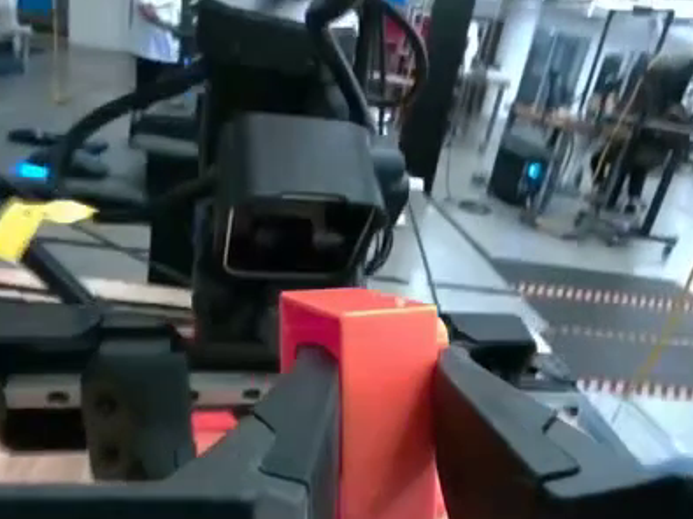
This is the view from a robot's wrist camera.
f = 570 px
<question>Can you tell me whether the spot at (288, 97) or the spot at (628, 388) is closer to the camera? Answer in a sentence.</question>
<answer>The spot at (288, 97) is closest.</answer>
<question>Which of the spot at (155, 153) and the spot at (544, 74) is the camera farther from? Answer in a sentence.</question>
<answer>The farther one is the spot at (544, 74).</answer>
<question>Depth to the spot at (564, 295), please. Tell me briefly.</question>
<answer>Maybe 3.22 m.</answer>
